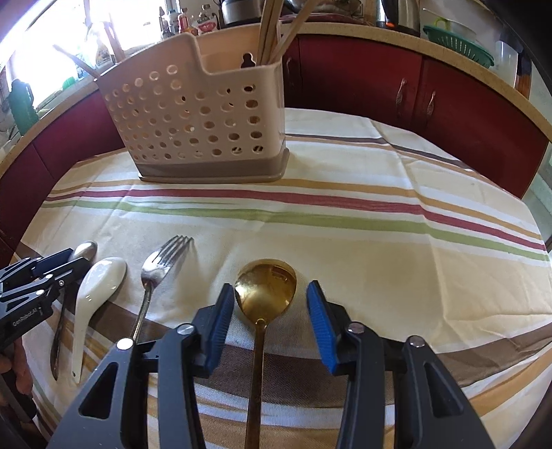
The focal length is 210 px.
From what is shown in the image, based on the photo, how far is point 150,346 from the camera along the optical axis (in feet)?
0.22

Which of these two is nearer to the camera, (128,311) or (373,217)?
(128,311)

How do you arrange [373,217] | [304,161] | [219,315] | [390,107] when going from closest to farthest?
[219,315]
[373,217]
[304,161]
[390,107]

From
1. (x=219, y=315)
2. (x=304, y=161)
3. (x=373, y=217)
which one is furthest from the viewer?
(x=304, y=161)

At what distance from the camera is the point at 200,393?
94 mm

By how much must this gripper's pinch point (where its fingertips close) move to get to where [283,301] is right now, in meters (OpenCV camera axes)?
(0.007, 0.000, -0.012)

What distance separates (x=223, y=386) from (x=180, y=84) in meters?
0.21

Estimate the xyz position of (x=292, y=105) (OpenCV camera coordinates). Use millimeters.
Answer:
(80, -455, 633)

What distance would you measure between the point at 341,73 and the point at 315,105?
15.7 cm

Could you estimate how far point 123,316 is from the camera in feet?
0.41

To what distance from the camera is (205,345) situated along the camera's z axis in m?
0.07

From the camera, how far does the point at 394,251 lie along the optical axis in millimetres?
137

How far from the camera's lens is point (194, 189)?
0.20 metres

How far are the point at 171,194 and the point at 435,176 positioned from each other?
12.02 inches

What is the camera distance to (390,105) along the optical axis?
15.49 inches

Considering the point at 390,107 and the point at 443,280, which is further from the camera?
the point at 390,107

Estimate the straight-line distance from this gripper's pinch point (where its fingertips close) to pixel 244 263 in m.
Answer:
0.03

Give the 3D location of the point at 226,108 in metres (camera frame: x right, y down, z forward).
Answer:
(-0.034, -0.100, 0.141)

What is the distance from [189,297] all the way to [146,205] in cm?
12.4

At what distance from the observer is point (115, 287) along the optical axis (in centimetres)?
13.2

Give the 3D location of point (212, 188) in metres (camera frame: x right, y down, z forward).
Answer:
(-0.055, -0.047, 0.197)

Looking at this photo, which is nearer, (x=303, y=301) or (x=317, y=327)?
(x=317, y=327)

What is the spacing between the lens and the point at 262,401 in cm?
9.1

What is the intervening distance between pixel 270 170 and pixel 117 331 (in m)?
0.19

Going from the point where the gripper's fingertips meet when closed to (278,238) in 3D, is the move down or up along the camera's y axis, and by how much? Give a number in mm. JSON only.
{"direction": "up", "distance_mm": 35}

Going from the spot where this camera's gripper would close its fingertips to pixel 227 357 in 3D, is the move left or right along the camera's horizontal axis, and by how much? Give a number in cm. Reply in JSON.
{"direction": "left", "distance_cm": 2.6}

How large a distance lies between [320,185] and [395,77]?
44.2 cm
